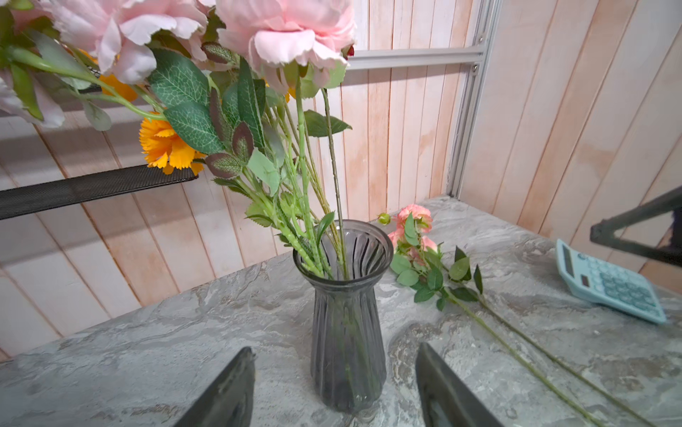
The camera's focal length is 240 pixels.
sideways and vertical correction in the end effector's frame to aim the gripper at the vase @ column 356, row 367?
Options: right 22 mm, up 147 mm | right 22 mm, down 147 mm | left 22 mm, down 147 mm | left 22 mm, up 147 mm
right 22 mm, down 147 mm
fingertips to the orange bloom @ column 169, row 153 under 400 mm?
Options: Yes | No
Yes
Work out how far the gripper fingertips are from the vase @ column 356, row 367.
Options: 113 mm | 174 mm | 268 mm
174 mm
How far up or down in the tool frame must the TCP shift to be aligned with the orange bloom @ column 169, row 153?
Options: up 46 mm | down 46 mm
up 46 mm
